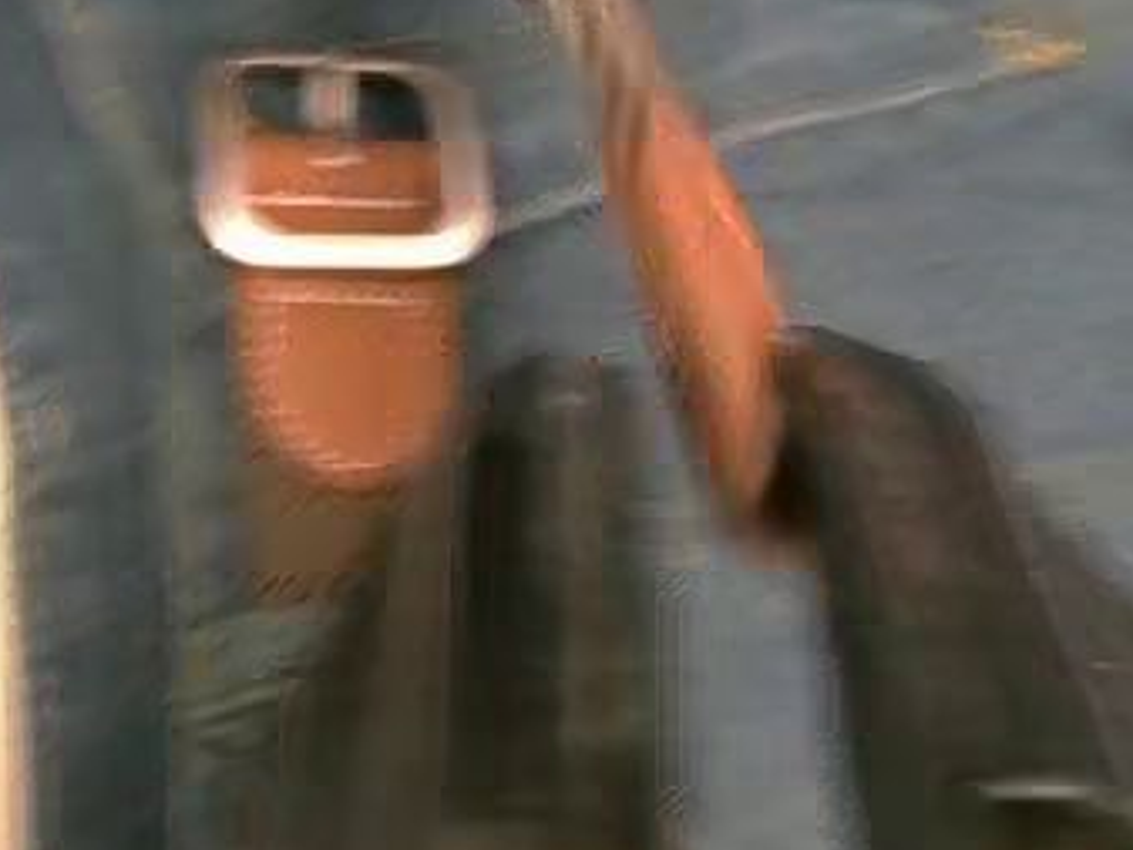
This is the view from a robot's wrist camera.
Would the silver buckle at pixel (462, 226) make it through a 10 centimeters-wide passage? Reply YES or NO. YES
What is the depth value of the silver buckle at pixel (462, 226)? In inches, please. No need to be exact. Estimated at 8 inches.
